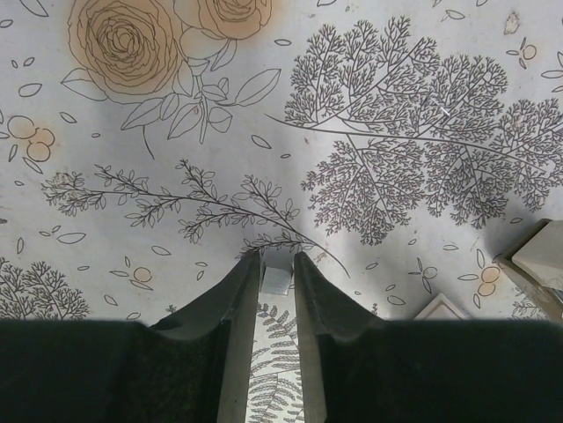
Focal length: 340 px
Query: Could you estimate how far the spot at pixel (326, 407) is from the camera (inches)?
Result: 2.4
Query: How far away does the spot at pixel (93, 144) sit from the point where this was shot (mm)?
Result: 130
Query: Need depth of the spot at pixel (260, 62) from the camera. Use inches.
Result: 5.0
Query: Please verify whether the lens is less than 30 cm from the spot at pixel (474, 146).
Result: Yes
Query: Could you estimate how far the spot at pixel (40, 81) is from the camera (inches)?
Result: 4.8
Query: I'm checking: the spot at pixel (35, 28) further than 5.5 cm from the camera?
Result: Yes
